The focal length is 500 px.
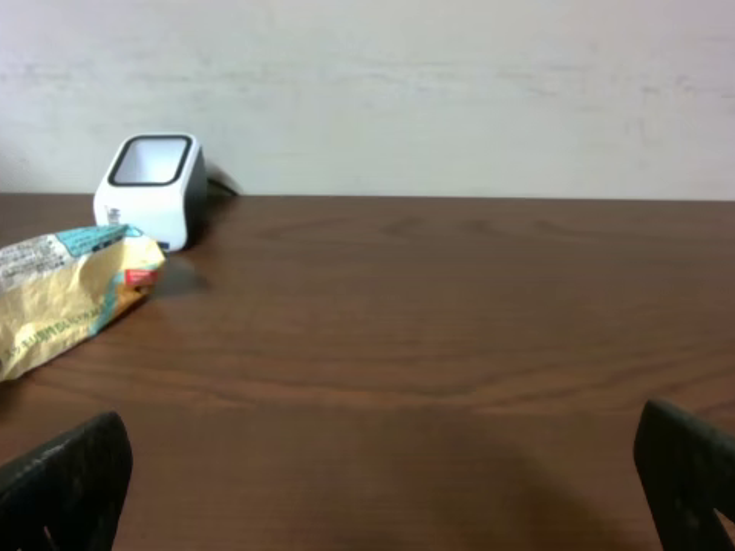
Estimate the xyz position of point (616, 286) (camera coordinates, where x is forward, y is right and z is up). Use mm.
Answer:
(431, 218, -10)

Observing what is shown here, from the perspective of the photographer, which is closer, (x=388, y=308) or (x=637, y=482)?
(x=637, y=482)

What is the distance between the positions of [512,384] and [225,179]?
1.411 ft

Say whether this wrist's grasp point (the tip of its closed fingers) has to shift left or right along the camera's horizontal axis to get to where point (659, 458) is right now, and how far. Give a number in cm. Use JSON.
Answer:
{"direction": "right", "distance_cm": 5.0}

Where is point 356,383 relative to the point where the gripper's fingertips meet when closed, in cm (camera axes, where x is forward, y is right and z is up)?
(24.2, -0.9, -3.9)

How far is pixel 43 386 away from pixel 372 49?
428 mm

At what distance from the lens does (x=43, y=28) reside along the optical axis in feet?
1.734

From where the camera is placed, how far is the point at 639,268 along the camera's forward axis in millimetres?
456

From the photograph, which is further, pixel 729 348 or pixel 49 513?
pixel 729 348

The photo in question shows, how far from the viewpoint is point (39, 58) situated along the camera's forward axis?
1.790 feet

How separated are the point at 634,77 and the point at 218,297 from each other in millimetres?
481

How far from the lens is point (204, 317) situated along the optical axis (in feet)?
1.327

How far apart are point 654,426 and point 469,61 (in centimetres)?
50.6

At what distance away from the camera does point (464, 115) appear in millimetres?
552

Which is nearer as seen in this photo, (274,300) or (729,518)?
(729,518)

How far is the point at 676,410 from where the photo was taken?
0.083 m

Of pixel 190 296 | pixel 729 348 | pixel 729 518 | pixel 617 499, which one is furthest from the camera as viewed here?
pixel 190 296

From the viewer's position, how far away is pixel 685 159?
563 millimetres

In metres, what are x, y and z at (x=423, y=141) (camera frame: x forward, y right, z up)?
(0.569, 0.064, 0.154)

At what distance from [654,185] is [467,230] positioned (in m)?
0.247

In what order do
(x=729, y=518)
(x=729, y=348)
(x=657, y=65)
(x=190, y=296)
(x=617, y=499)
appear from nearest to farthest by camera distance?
(x=729, y=518) < (x=617, y=499) < (x=729, y=348) < (x=190, y=296) < (x=657, y=65)

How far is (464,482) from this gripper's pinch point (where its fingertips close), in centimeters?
19.9

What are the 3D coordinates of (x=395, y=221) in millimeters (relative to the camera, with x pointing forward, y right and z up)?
(548, 31, 60)

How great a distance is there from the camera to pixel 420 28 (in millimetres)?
508

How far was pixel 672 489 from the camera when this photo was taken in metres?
0.083

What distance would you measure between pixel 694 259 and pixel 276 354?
400mm

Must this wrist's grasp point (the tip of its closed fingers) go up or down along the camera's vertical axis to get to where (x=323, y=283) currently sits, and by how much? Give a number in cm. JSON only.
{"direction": "up", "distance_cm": 2.7}
